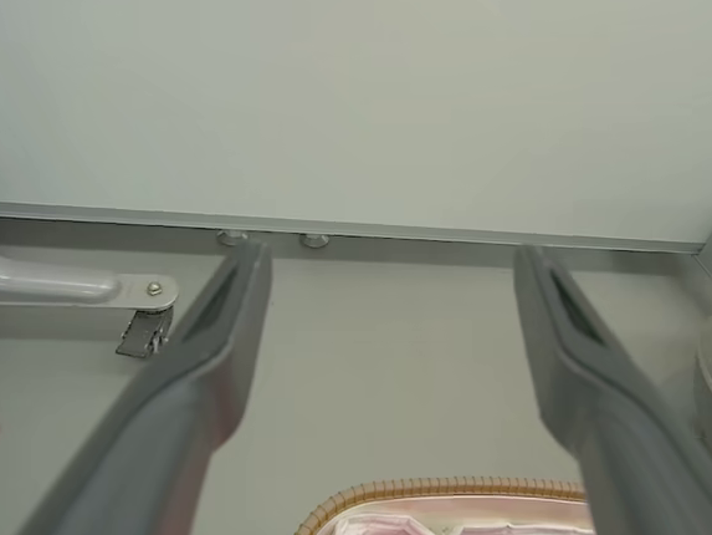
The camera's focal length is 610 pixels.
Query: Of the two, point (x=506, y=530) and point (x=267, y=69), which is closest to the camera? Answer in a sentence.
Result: Point (x=506, y=530) is closer.
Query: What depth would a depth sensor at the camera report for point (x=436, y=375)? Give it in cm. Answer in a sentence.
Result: The camera is 69.9 centimeters from point (x=436, y=375).
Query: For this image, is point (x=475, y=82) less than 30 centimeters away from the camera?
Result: nope
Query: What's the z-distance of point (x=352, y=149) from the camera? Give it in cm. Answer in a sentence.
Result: Point (x=352, y=149) sits about 68.2 centimeters away.
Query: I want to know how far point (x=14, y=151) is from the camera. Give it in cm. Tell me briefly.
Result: 63.3 centimeters or so.
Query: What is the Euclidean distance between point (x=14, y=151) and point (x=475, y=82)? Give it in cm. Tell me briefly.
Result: Best guess: 49.5 centimeters.
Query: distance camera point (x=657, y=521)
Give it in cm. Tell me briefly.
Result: Roughly 6.2 centimeters.
